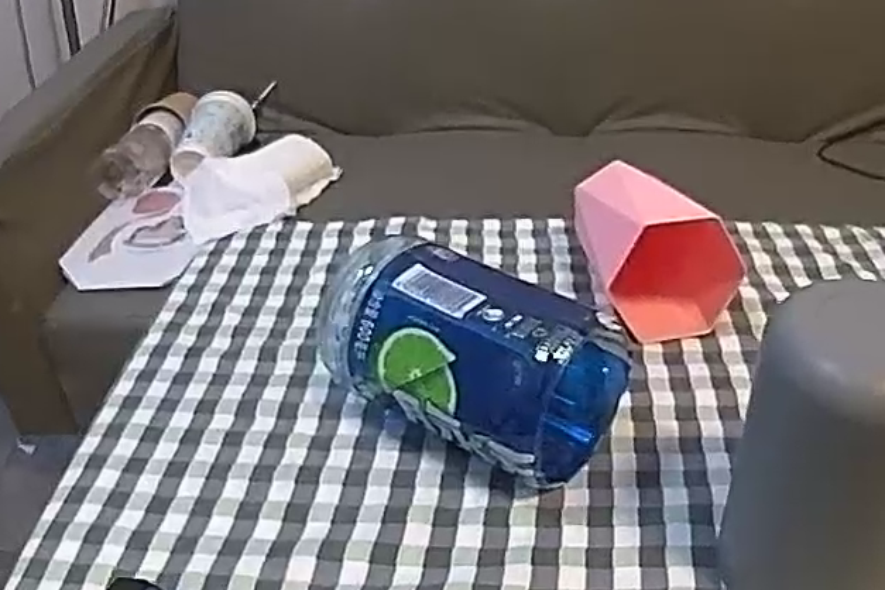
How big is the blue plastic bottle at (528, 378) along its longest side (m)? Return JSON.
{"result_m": 0.121}
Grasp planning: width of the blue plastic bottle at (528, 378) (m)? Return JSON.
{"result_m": 0.064}
